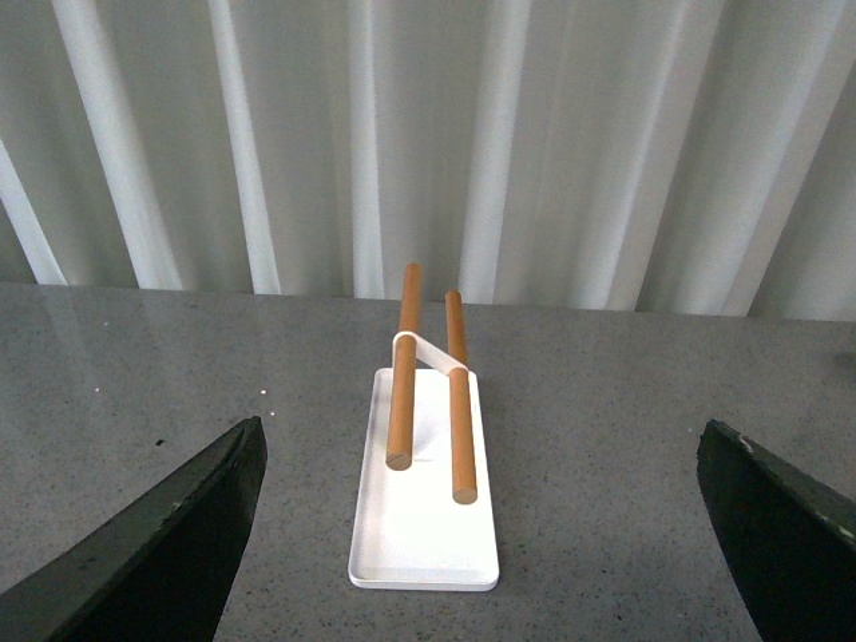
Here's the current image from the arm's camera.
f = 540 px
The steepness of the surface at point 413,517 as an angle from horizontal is 1 deg.
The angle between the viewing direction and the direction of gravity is 60 deg.
